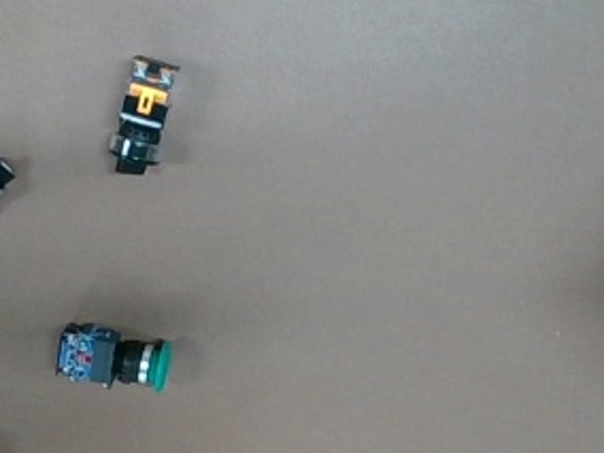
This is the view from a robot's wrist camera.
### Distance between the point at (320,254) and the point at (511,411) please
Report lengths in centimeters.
19.5 cm

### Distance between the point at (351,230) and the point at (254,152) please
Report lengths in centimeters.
8.9 cm

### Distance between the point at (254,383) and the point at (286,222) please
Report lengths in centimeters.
12.6 cm

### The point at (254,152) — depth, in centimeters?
58.0 cm

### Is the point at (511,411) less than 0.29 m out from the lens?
nope

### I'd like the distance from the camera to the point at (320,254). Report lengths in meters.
0.597 m

